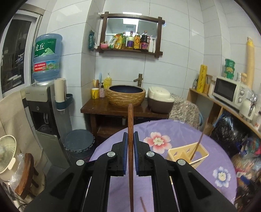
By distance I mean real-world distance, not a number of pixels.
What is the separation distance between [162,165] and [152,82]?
1.220 metres

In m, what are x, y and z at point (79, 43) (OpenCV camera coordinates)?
(-0.426, -0.549, 0.616)

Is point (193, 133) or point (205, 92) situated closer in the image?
point (193, 133)

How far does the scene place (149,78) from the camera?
1.174 meters

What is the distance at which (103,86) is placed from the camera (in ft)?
3.493

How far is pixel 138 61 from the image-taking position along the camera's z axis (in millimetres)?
1083

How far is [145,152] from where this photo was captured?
3.11 inches

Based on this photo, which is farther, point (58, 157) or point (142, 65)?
point (142, 65)

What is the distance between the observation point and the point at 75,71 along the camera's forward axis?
0.716m

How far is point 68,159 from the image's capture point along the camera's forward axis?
791mm

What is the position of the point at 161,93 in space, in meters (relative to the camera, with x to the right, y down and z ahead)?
(0.239, -0.122, 0.759)

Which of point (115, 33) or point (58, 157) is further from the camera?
point (115, 33)

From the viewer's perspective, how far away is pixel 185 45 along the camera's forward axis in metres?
0.984

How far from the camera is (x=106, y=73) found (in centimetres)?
111.9

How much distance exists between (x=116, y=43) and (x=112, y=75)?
0.397m

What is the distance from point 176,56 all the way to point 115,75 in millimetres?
822

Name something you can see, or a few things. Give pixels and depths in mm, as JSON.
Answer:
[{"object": "bench", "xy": [106, 109], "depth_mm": 832}, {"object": "cream holder", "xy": [187, 154], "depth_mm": 299}, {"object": "brown chopstick", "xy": [130, 130], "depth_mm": 126}]

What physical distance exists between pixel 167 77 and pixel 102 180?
4.286 ft
